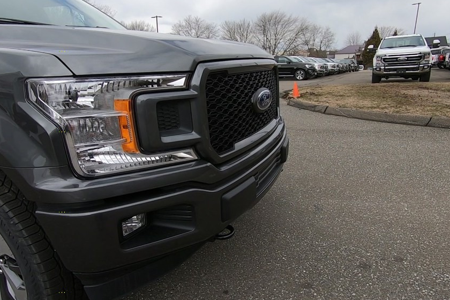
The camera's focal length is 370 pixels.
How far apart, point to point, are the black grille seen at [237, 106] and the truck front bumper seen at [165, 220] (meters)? 0.59 metres
